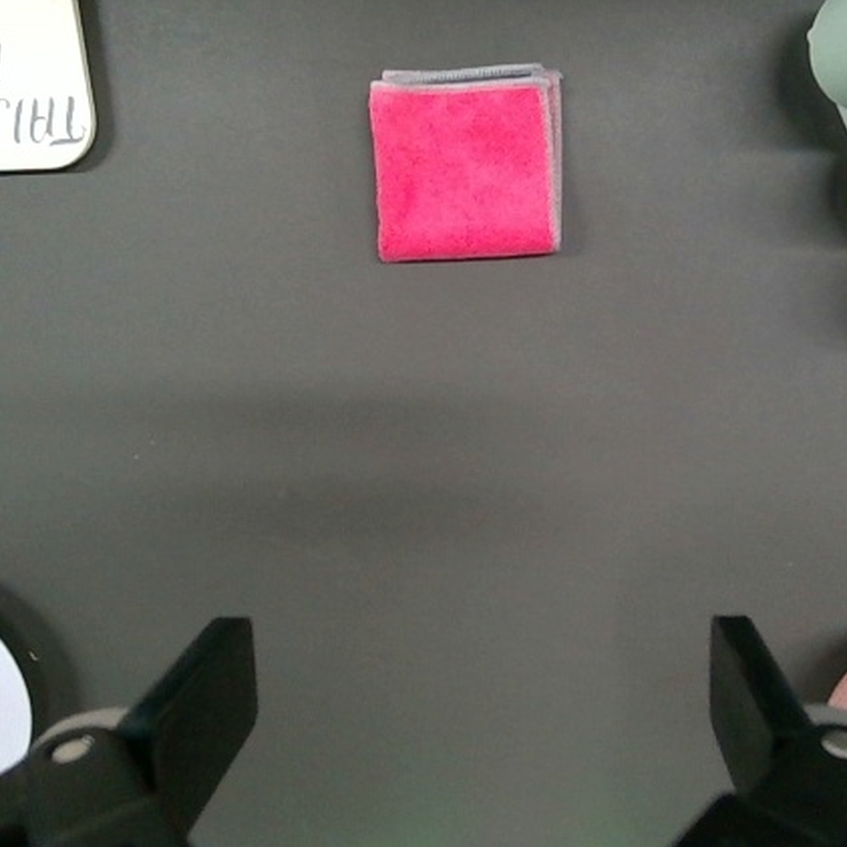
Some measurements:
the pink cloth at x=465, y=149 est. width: 11.7 centimetres
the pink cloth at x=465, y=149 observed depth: 50.0 centimetres
